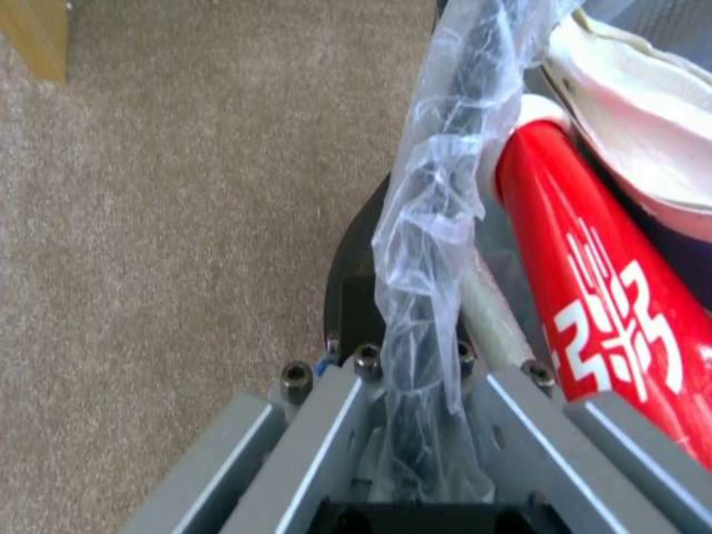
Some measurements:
Q1. Point 137,428: more than 20 centimetres from the lens or not?
A1. Yes

Q2. How far away from the viewer does point 280,259 sit? [centimeters]
A2. Approx. 39.9 centimetres

Q3. How far back from the lens is point 100,108? [centimeters]
A3. Approx. 37.9 centimetres

Q4. the camera and point 329,101 more than 30 centimetres apart?
A4. Yes

Q5. For this image, is point 418,356 less than 22 centimetres away from the camera?
A5. Yes

Q6. Which is closest to the camera between point 414,394 and point 183,271?
A6. Point 414,394

